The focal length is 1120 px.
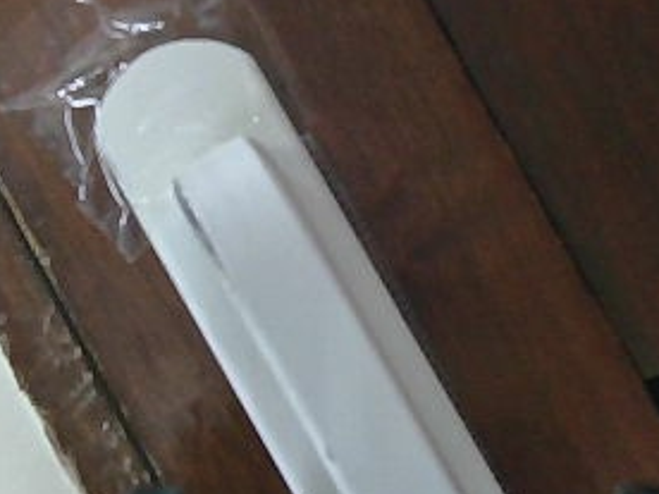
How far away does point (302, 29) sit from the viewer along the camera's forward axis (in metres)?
0.194

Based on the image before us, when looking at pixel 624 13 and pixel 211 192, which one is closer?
pixel 211 192

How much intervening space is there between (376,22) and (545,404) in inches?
2.86

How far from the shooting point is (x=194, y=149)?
18.6 cm

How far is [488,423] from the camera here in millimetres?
194

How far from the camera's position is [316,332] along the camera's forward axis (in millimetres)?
161

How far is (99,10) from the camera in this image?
19.2 cm

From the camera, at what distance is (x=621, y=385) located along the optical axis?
7.68 inches

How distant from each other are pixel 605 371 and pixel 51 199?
0.329 feet

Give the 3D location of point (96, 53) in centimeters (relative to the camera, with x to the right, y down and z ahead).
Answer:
(-4.0, -3.3, 19.2)

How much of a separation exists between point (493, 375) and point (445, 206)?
3.1 cm

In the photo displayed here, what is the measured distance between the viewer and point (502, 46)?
19.6cm

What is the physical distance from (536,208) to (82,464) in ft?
0.294

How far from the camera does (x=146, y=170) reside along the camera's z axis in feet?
0.613

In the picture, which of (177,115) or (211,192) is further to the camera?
(177,115)

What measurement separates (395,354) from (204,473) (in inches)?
1.75

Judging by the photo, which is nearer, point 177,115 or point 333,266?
point 333,266

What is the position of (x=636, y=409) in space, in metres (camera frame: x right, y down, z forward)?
(0.053, 0.028, 0.195)

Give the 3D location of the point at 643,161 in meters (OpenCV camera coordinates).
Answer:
(0.055, -0.015, 0.196)

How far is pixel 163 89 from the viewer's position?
7.43 inches
